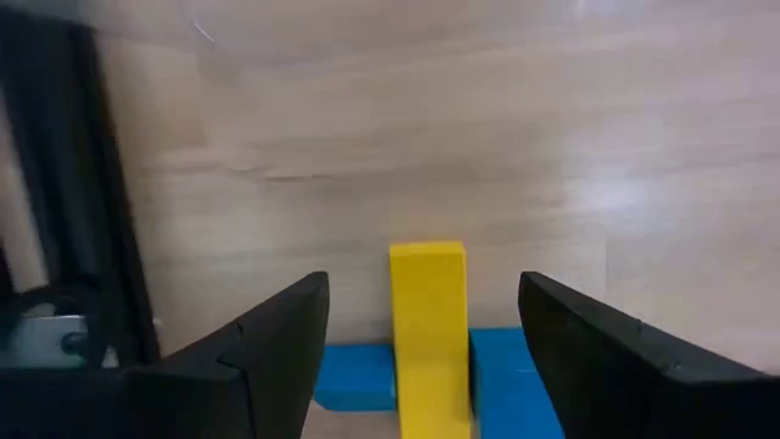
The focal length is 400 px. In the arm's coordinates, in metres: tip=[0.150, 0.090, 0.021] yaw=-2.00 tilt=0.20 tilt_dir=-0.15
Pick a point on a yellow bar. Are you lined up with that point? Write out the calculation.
Yellow bar: at (427, 322)
Where the gripper would land: (427, 274)
Gap right in the picture ~ 0.000 m
Gap up in the picture ~ -0.017 m
Picture right, in the arm's axes = (cos(yaw), sin(yaw)) = (cos(-2.00), sin(-2.00)) = (-0.416, -0.909)
Picture up, in the arm's axes = (-sin(yaw), cos(yaw)) = (0.909, -0.416)
Move = gap right * picture right + gap up * picture up = 0.000 * (-0.416, -0.909) + (-0.017) * (0.909, -0.416) = (-0.015, 0.007) m
Target = tip + move = (0.150, 0.090) + (-0.015, 0.007) = (0.135, 0.097) m
Length of the move = sqrt((-0.015)**2 + 0.007**2) = 0.017 m
Lined up (within 0.02 m)? 0.017 < 0.02, so yes
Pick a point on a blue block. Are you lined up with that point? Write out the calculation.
Blue block: at (512, 389)
Where the gripper would land: (427, 274)
Gap right in the picture ~ 0.025 m
Gap up in the picture ~ -0.031 m
Picture right, in the arm's axes = (cos(yaw), sin(yaw)) = (cos(-2.00), sin(-2.00)) = (-0.416, -0.909)
Picture up, in the arm's axes = (-sin(yaw), cos(yaw)) = (0.909, -0.416)
Move = gap right * picture right + gap up * picture up = 0.025 * (-0.416, -0.909) + (-0.031) * (0.909, -0.416) = (-0.039, -0.010) m
Target = tip + move = (0.150, 0.090) + (-0.039, -0.010) = (0.111, 0.080) m
Length of the move = sqrt((-0.039)**2 + (-0.010)**2) = 0.040 m
Lined up (within 0.02 m)? 0.040 >= 0.02, so no
